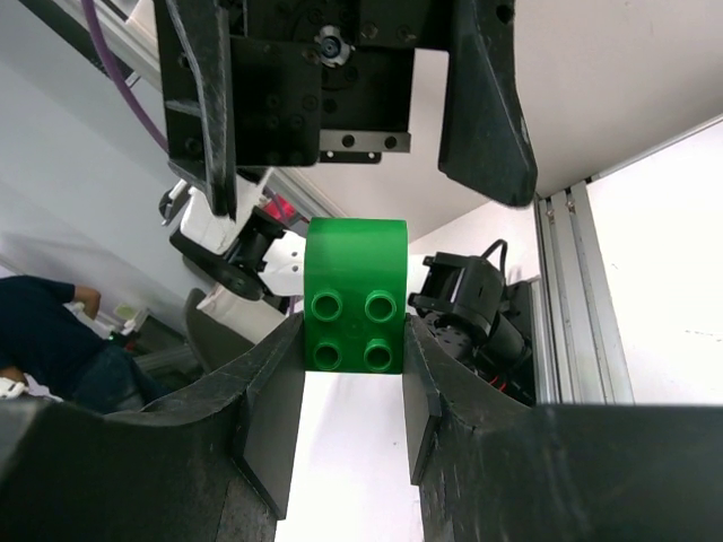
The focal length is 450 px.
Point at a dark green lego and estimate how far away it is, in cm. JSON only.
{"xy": [355, 296], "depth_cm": 13.3}
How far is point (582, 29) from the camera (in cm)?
51.2
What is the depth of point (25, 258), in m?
2.52
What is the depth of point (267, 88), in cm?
17.1
